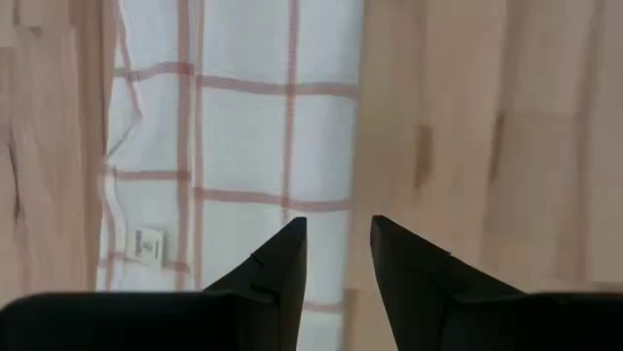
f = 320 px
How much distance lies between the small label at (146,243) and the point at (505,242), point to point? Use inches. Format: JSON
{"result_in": 10}

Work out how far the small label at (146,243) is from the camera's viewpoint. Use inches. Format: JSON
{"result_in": 9}

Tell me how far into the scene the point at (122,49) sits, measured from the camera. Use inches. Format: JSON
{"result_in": 8}

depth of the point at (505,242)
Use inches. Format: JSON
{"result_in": 8}

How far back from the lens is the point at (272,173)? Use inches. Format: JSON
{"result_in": 8}

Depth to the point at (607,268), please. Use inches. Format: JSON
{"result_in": 8}

